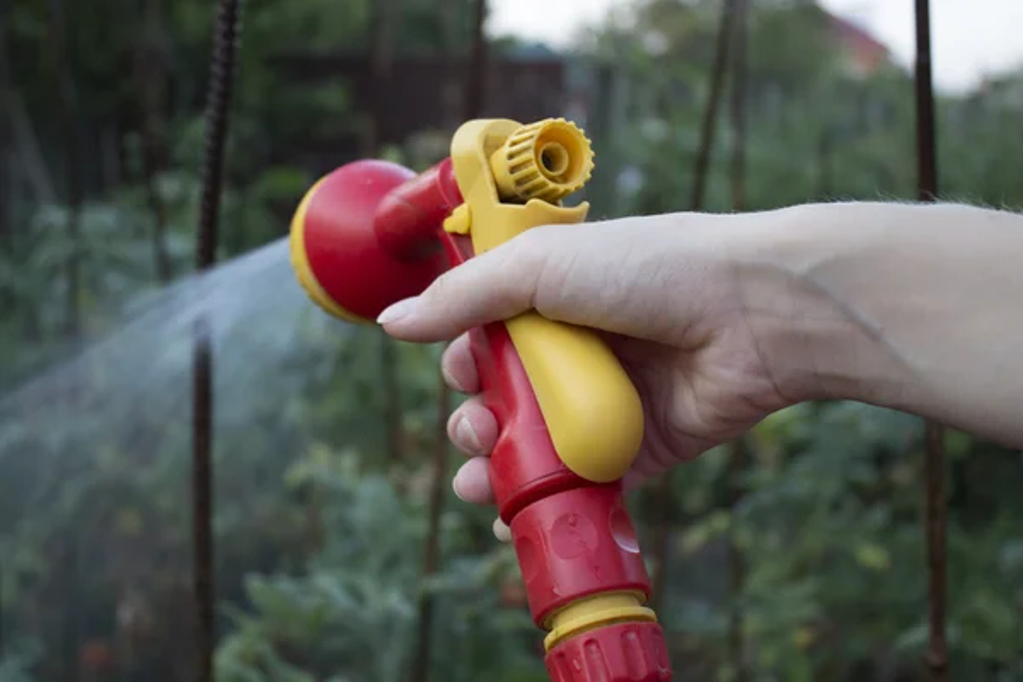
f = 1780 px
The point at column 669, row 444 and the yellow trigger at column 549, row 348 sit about 12 centimeters from each other.
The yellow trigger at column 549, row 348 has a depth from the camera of 54 centimeters.
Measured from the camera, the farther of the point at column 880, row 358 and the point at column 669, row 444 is the point at column 669, row 444.
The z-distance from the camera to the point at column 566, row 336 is 54 centimeters.
